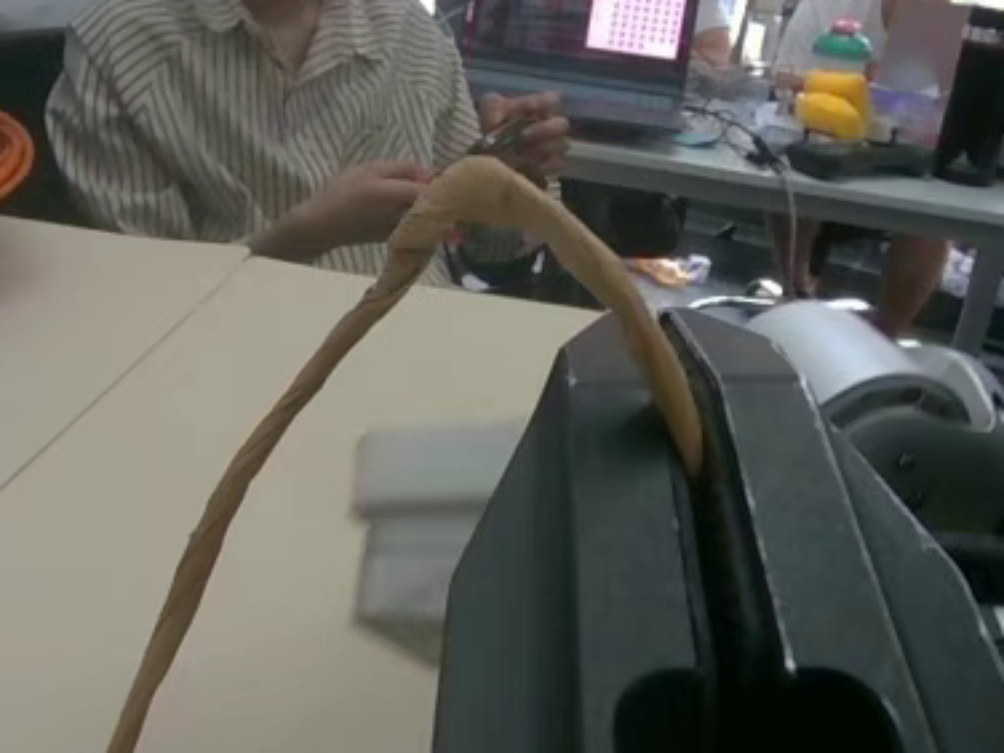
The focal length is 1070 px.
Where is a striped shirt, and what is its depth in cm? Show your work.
Location: (182, 129)
Opposite edges: (54, 151), (426, 11)
Span in pixels = sqrt((426 - 54)^2 + (151 - 11)^2) = 397 px
True span ≈ 38.6 cm
Distance from the camera = focal length * true span / span in pixels = 1070 * 38.6 / 397 = 104.0 cm
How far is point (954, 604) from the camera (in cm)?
6.3
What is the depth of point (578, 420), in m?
0.07
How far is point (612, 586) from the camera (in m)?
0.06
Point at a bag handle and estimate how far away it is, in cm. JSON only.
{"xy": [516, 201], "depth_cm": 8.9}
